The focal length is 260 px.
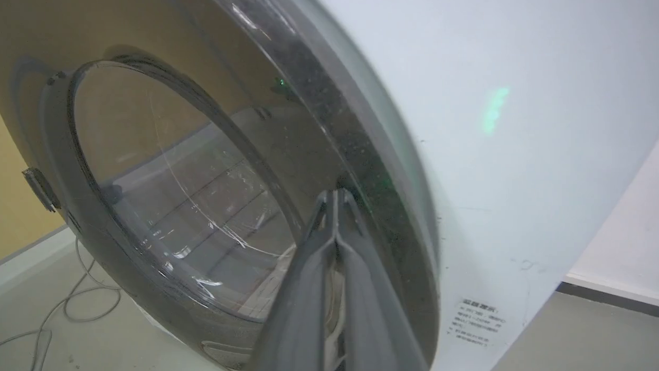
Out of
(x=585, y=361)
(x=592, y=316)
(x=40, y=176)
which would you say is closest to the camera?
(x=40, y=176)

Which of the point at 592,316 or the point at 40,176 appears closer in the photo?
the point at 40,176

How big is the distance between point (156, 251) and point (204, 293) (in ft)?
0.300

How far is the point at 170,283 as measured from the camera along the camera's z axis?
0.362 m

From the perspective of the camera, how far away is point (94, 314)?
0.680 m

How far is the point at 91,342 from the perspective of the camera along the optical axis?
0.617m

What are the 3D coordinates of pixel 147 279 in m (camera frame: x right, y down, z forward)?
(-0.258, 0.133, 0.361)

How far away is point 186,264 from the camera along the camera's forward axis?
1.202 ft

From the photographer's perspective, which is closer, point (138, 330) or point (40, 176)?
point (40, 176)

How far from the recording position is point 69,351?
59.6 cm

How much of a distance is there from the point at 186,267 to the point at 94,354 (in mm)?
517

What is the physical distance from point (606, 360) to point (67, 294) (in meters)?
1.439

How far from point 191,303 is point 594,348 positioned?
0.889 meters

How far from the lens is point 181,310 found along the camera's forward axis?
36.1 centimetres

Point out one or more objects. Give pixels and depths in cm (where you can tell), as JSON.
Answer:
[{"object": "small printed label", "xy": [477, 323]}, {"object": "washing machine door", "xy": [168, 169]}, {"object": "floor", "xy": [575, 337], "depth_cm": 60.1}, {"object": "grey cable", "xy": [73, 301]}]

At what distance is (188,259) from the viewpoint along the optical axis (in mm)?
367

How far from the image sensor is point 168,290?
36.1 centimetres

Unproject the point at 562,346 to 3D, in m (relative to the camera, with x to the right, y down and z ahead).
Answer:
(0.561, 0.388, 0.589)
